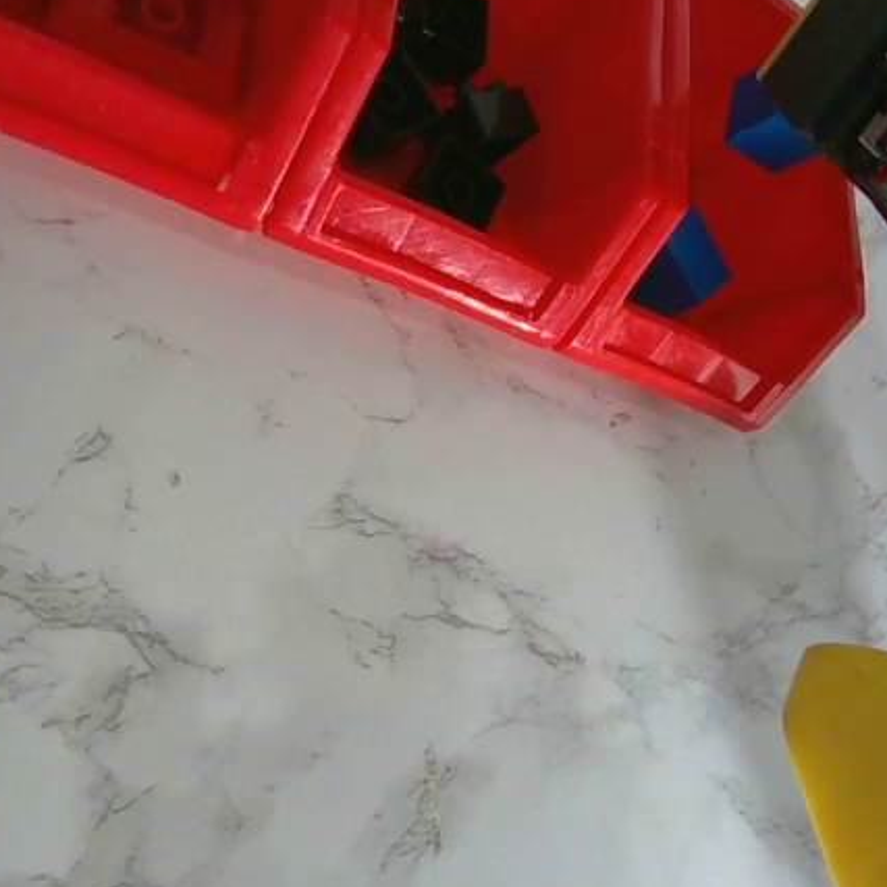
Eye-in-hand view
| fingertip-to-blue lego at [759, 129] displacement | 146 mm to the right, 19 mm up, 266 mm forward. |
